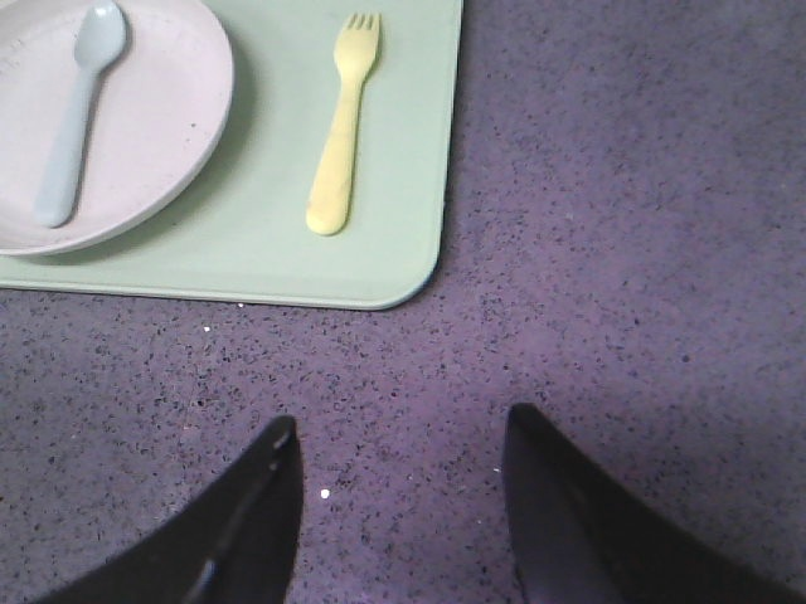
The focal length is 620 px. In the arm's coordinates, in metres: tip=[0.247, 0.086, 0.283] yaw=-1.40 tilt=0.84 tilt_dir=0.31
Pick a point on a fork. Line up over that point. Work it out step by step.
Fork: pixel (357, 43)
Going straight down, the gripper lands at: (478, 538)
Offset right in the image: about -0.052 m
Offset up in the image: about 0.280 m
Image right, in the arm's axes = (cos(yaw), sin(yaw)) = (cos(-1.40), sin(-1.40)) = (0.170, -0.985)
Image up, in the arm's axes = (-sin(yaw), cos(yaw)) = (0.985, 0.170)
Move = offset right * image right + offset up * image up = -0.052 * (0.170, -0.985) + 0.280 * (0.985, 0.170) = (0.267, 0.099) m
Goal = tip + move = (0.247, 0.086) + (0.267, 0.099) = (0.514, 0.185) m
Distance to move = sqrt(0.267^2 + 0.099^2) = 0.285 m
Lined up before the move (within 0.02 m)? 0.285 >= 0.02, so no
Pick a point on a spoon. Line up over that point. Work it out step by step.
Spoon: pixel (102, 34)
Going straight down, the gripper lands at: (478, 538)
Offset right in the image: about -0.212 m
Offset up in the image: about 0.297 m
Image right, in the arm's axes = (cos(yaw), sin(yaw)) = (cos(-1.40), sin(-1.40)) = (0.170, -0.985)
Image up, in the arm's axes = (-sin(yaw), cos(yaw)) = (0.985, 0.170)
Move = offset right * image right + offset up * image up = -0.212 * (0.170, -0.985) + 0.297 * (0.985, 0.170) = (0.257, 0.259) m
Goal = tip + move = (0.247, 0.086) + (0.257, 0.259) = (0.504, 0.345) m
Distance to move = sqrt(0.257^2 + 0.259^2) = 0.365 m
Lined up before the move (within 0.02 m)? 0.365 >= 0.02, so no
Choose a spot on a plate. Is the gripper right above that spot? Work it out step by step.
Plate: pixel (164, 97)
Going straight down, the gripper lands at: (478, 538)
Offset right in the image: about -0.172 m
Offset up in the image: about 0.253 m
Image right, in the arm's axes = (cos(yaw), sin(yaw)) = (cos(-1.40), sin(-1.40)) = (0.170, -0.985)
Image up, in the arm's axes = (-sin(yaw), cos(yaw)) = (0.985, 0.170)
Move = offset right * image right + offset up * image up = -0.172 * (0.170, -0.985) + 0.253 * (0.985, 0.170) = (0.220, 0.212) m
Goal = tip + move = (0.247, 0.086) + (0.220, 0.212) = (0.467, 0.298) m
Distance to move = sqrt(0.220^2 + 0.212^2) = 0.306 m
Lined up (within 0.02 m)? 0.306 >= 0.02, so no
